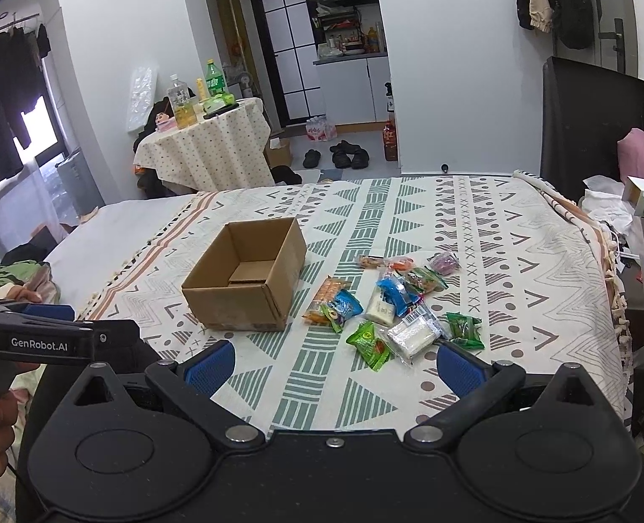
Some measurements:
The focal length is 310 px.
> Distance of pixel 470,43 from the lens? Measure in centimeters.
Estimated at 115.4 cm.
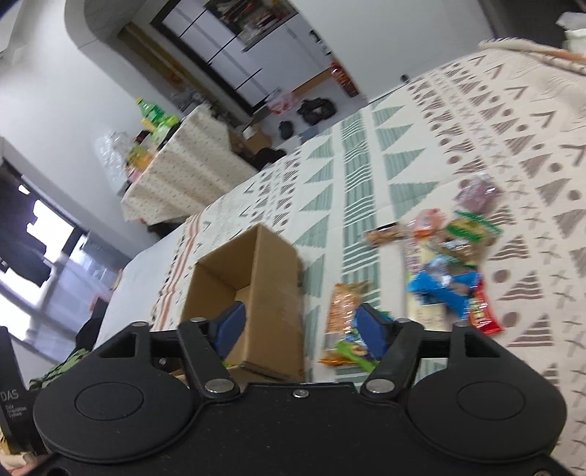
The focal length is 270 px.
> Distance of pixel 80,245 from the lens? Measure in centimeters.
Estimated at 220.6 cm.
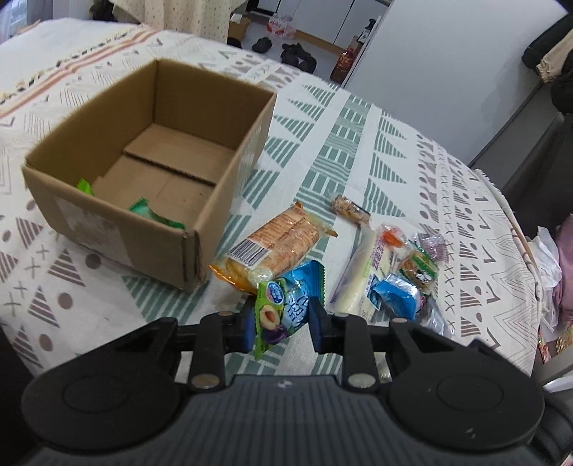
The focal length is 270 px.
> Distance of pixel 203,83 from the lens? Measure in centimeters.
Estimated at 24.3 cm.
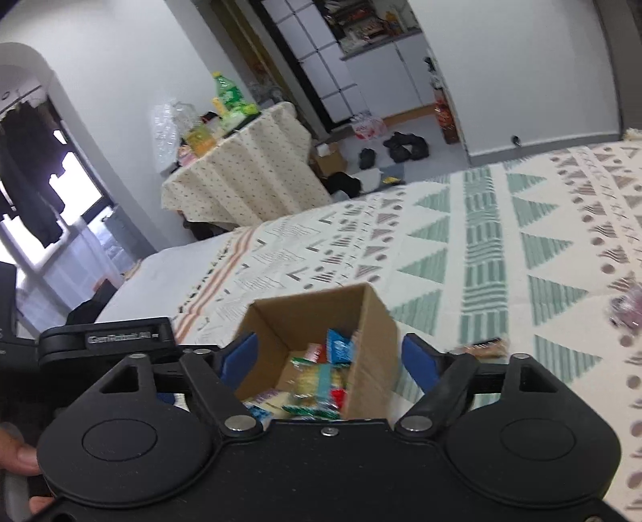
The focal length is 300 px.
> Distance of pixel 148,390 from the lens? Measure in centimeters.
Estimated at 6.2 cm.
